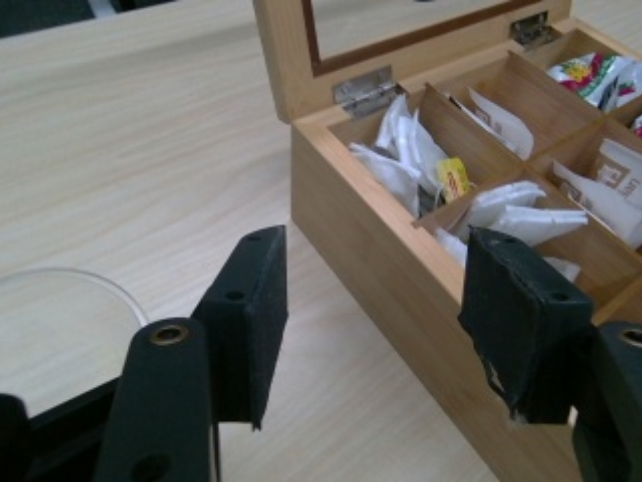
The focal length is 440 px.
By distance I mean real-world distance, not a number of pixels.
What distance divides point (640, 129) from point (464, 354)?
0.533ft

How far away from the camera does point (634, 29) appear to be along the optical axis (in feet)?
1.453

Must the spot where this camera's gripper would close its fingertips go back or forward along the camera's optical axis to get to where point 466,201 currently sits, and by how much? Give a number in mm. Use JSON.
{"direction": "forward", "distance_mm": 75}

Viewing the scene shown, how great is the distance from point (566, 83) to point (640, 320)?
161mm

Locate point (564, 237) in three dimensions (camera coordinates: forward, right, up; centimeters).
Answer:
(19.7, 11.3, 0.1)

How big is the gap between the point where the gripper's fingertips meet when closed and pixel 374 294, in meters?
0.106

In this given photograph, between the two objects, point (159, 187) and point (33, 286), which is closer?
point (33, 286)

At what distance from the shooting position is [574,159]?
22.8 cm

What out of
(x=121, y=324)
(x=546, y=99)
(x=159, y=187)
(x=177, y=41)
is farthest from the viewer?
(x=177, y=41)

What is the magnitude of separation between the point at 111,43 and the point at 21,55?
6.8 centimetres

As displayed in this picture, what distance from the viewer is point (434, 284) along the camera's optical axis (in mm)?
167

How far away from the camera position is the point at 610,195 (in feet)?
0.675

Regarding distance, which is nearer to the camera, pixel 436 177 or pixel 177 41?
pixel 436 177

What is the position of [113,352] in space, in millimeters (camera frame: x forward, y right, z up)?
(218, -102, -55)

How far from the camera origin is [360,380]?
21.5cm

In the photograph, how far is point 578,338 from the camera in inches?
2.80

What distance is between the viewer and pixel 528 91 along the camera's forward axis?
25.8 cm

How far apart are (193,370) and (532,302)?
56 mm

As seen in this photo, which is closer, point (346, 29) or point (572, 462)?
point (572, 462)

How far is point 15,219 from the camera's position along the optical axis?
0.264 metres

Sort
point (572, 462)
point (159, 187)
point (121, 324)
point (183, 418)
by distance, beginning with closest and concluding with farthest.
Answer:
point (183, 418) → point (572, 462) → point (121, 324) → point (159, 187)

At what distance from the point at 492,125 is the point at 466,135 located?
44 millimetres

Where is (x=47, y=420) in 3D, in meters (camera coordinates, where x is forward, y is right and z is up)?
(0.062, -0.038, -0.025)

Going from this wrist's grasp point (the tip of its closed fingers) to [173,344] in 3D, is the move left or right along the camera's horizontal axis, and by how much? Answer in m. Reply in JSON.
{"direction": "left", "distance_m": 0.037}

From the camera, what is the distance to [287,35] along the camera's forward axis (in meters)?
0.195

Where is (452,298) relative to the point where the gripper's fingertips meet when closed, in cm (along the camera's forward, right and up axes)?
(4.8, 3.4, -1.4)

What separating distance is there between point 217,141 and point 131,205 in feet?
0.246
